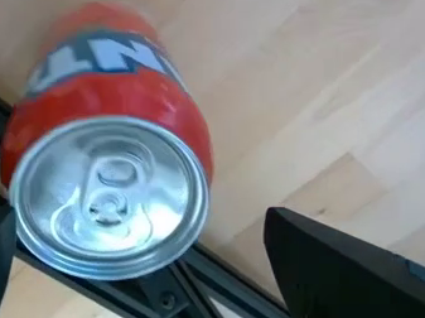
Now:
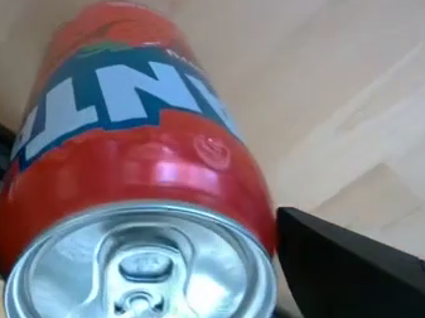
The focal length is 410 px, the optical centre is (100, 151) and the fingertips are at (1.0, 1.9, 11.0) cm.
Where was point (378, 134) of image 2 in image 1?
[345, 126]
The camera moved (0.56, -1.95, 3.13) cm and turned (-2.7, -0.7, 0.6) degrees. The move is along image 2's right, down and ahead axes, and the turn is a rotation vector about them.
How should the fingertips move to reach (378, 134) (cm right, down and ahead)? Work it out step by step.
Match in image 1: (345, 126)
Lens distortion: small
Without the rotation = (345, 126) rotated by (2.7, 0.7, -0.6) degrees = (353, 104)
Parallax in y = 104 - 134 = -30 px
Pixels from centre = 104 - 151 = -47 px
Depth = (focal length * move down - pixels from centre * move ahead) / parallax = (410 * (-1.95) - (-47) * 3.13) / (-30) = (-799.5 - (-147.11)) / (-30) = -652.39 / (-30) = 21.7 cm
Right of the camera: about 14.9 cm
Down from the camera: about -0.9 cm
From the fingertips = (right, down, depth) - fingertips = (14.9, -0.9, 21.7) - (1.0, 1.9, 11.0) = (13.9, -2.8, 10.7) cm
Would the fingertips close on that exact spot? no
